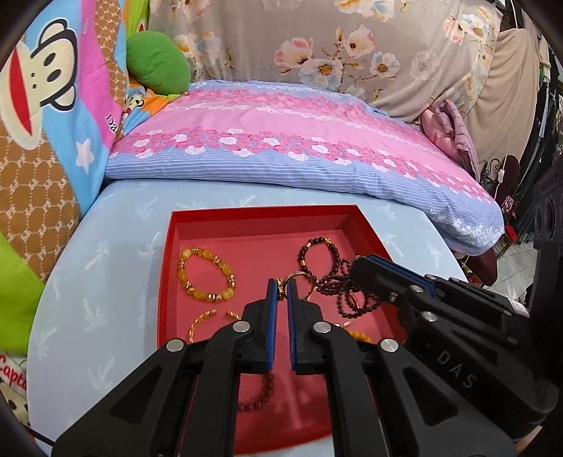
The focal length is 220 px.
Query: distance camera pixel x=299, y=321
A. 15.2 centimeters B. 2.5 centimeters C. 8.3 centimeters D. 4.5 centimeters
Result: C.
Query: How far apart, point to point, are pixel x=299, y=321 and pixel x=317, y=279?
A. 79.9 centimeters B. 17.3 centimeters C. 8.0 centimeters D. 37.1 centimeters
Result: B.
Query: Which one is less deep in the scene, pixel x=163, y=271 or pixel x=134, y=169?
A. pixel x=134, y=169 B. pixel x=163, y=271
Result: B.
